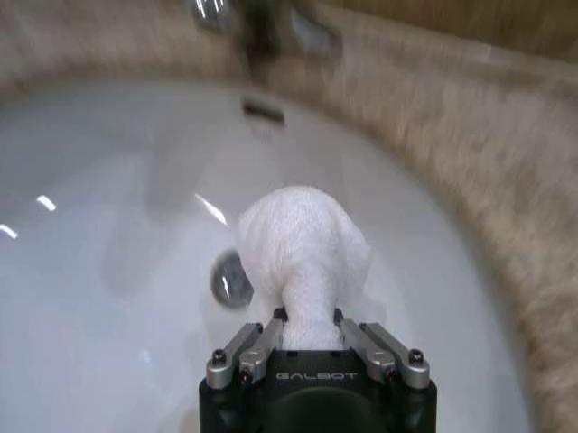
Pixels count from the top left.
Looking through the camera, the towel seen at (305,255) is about 7.3 inches away.
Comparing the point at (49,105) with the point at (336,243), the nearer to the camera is the point at (336,243).
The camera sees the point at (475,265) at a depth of 7.7 inches.
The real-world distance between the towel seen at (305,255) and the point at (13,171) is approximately 10.3 inches.
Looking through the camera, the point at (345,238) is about 8.2 inches away.
